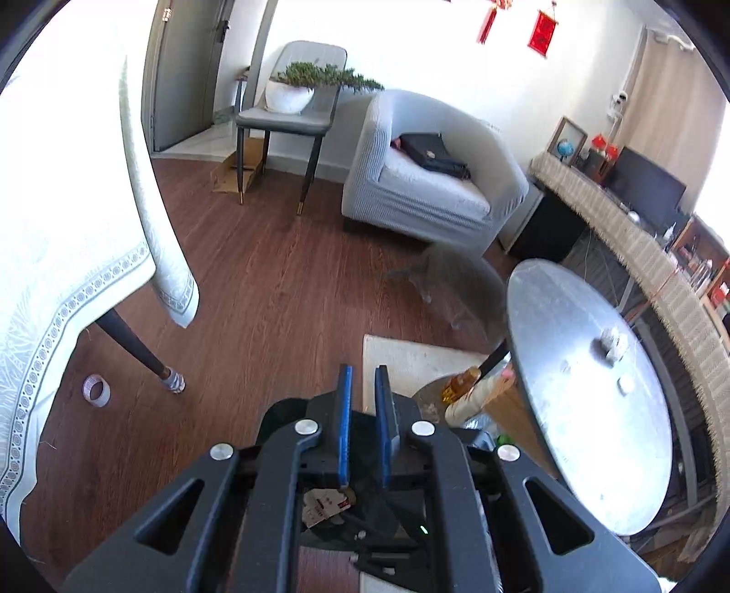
From the viewpoint of this photo, the armchair at [434, 210] is 103.7 centimeters away.
From the viewpoint of this photo, the table leg at [136, 346] is 40.2 centimeters away.
From the viewpoint of this photo, the bin at [278, 410] is 39.0 centimeters away.
